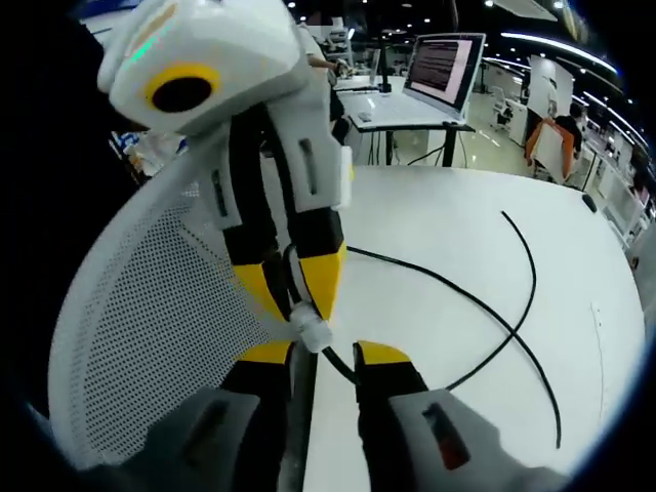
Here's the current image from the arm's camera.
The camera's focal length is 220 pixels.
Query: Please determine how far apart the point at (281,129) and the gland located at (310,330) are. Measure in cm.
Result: ~10.3 centimetres.
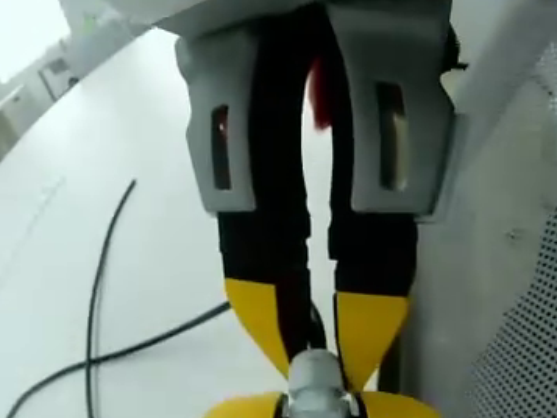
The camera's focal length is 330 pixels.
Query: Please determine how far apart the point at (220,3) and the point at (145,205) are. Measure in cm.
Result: ~36.9 centimetres.
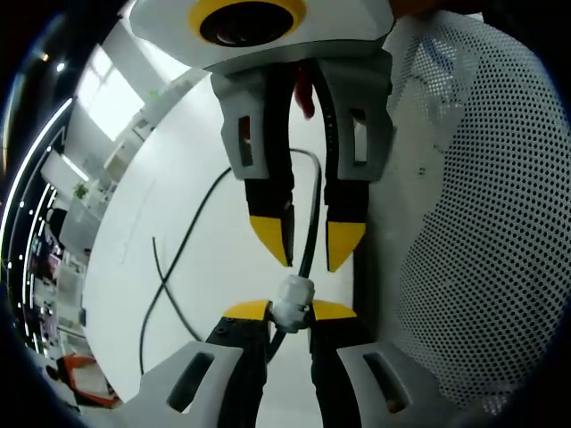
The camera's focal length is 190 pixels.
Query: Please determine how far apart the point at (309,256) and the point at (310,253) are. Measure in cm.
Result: ~0.2 centimetres.
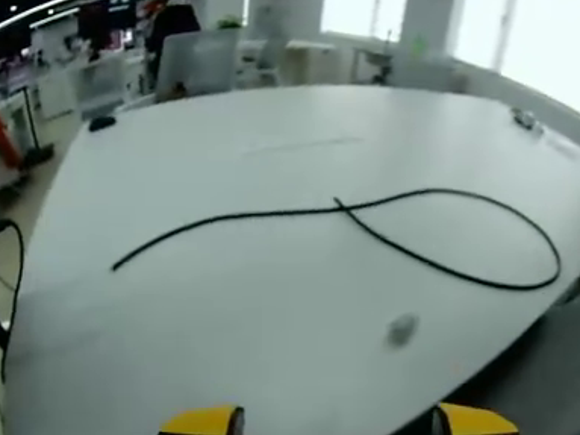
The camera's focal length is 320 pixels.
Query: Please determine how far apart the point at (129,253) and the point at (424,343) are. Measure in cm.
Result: ~39.3 centimetres.
